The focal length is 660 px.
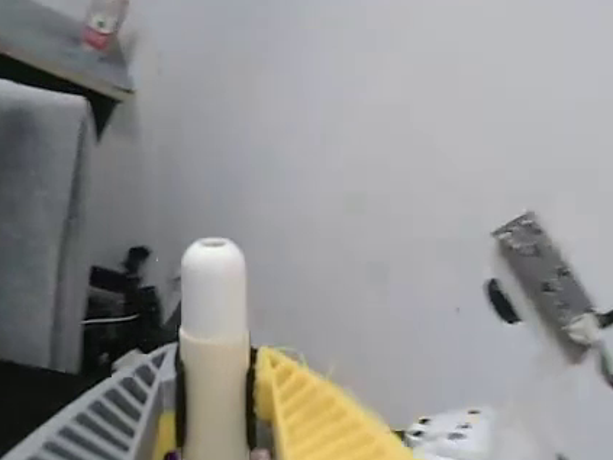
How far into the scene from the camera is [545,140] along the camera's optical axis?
984 millimetres

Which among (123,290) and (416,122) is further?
(123,290)

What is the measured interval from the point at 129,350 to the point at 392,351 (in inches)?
32.35

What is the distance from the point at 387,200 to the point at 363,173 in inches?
3.85

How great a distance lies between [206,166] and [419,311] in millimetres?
914

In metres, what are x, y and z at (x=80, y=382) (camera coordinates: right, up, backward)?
(-0.215, -0.145, -0.620)

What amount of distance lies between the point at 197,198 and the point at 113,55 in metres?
0.57

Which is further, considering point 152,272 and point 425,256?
point 152,272

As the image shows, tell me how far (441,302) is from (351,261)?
23.3cm

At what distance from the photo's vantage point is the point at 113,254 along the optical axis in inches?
81.24

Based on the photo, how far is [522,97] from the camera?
1031 millimetres

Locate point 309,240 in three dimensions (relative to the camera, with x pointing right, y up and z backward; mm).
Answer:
(6, -21, -1361)

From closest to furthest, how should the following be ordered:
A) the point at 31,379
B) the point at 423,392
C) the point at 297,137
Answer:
the point at 31,379, the point at 423,392, the point at 297,137

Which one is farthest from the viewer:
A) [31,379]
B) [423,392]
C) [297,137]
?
[297,137]

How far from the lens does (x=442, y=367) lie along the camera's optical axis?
3.350 ft

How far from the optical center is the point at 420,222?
1132mm

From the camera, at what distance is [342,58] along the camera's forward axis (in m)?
1.42

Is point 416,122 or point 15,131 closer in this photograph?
point 15,131

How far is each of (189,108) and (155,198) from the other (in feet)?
0.99

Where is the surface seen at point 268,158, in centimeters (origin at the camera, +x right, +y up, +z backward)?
(-8.9, 16.9, -156.6)

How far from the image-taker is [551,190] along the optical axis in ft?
3.13

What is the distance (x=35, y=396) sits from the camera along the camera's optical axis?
0.58 meters

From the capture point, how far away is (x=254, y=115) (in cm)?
167.2
